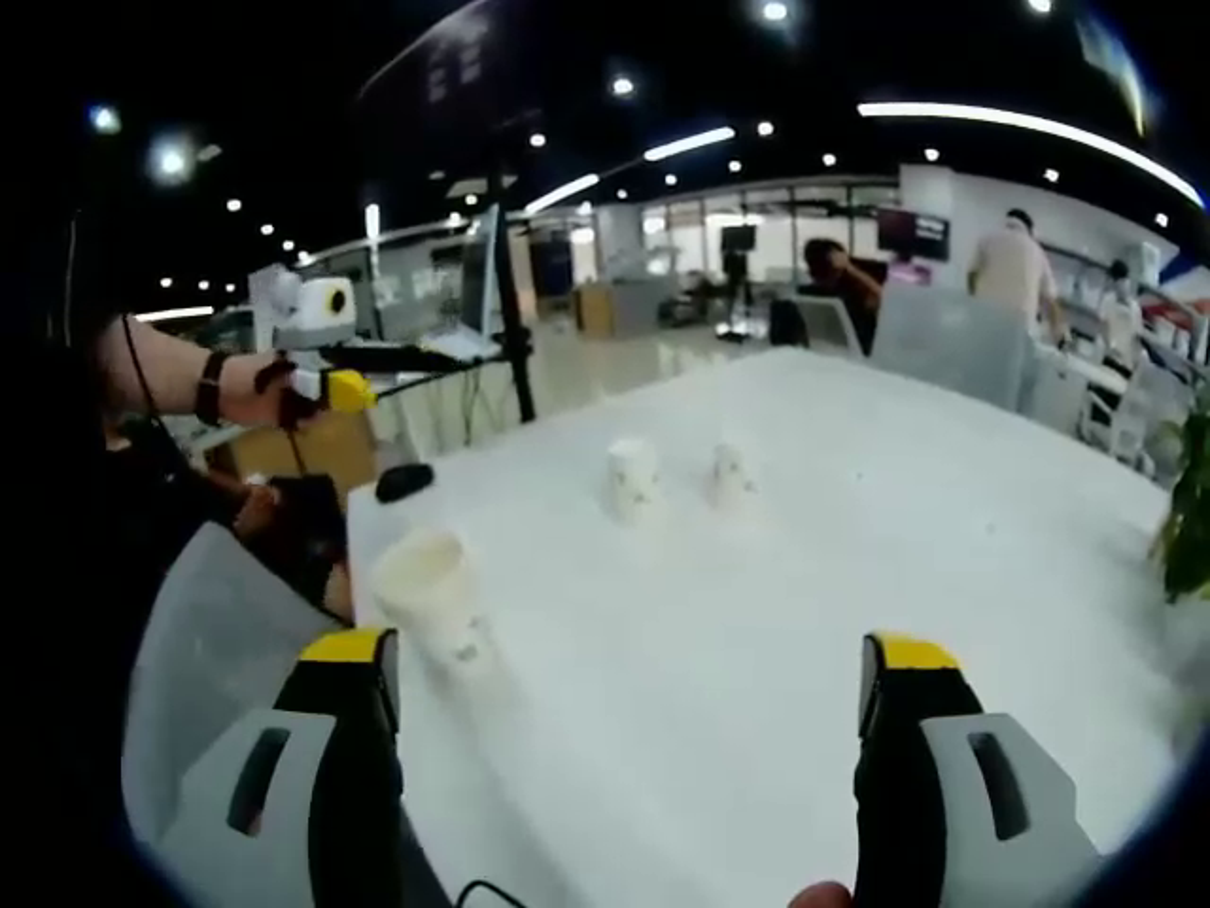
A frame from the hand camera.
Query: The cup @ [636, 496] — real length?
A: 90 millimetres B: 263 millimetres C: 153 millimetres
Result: A
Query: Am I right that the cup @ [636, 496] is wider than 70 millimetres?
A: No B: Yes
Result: A
